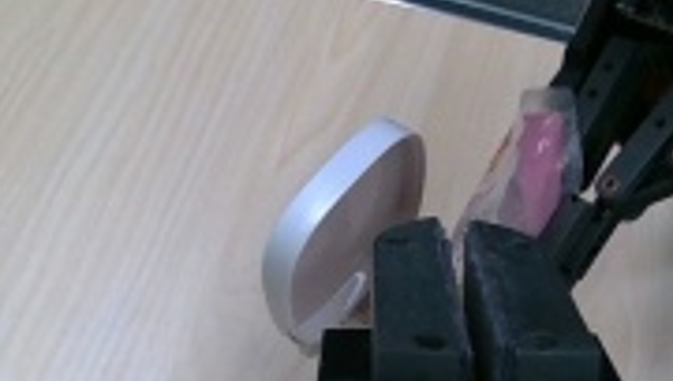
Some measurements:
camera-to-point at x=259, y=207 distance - 0.456 m
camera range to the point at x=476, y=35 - 0.526 m
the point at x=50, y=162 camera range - 0.474 m
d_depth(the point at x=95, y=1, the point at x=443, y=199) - 0.082 m
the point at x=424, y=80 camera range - 0.506 m
